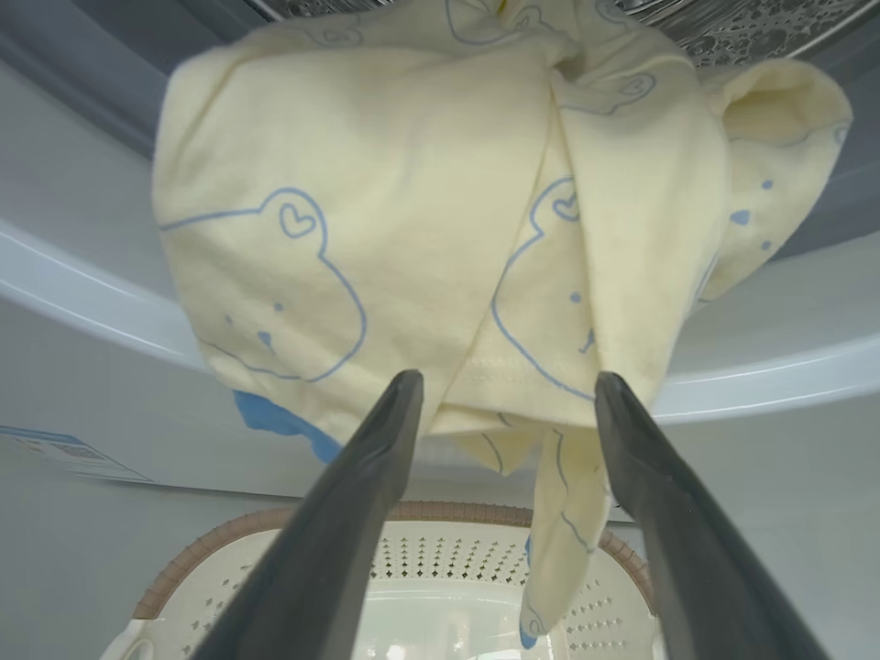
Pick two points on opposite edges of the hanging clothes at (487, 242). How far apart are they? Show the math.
True span ~ 15.0 cm
Edge pixels: (188, 60), (671, 354)
Span in pixels = sqrt((671 - 188)**2 + (354 - 60)**2) = 565 px
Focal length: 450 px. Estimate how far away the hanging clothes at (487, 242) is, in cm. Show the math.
Depth = focal length * true span / span in pixels = 450 * 15.0 / 565 = 11.9 cm
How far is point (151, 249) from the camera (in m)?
0.159
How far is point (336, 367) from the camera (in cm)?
14.2
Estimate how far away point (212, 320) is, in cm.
14.0
